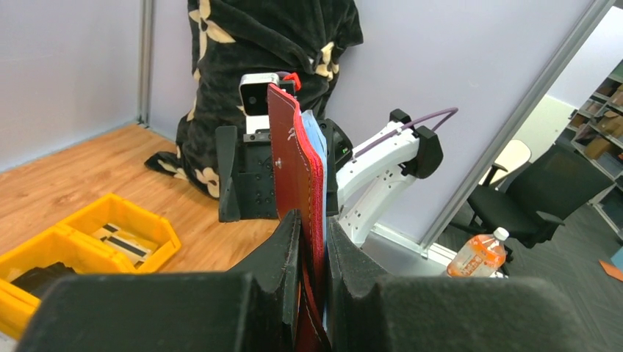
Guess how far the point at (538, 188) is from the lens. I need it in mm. Roughly 2279 millimetres
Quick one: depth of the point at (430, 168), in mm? Roughly 589 millimetres
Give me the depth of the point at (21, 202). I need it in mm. Roughly 656 millimetres
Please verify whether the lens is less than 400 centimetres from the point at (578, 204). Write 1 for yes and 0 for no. 1
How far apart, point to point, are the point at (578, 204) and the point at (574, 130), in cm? Roughly 447 centimetres
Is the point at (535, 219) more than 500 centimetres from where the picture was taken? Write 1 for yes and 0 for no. 0
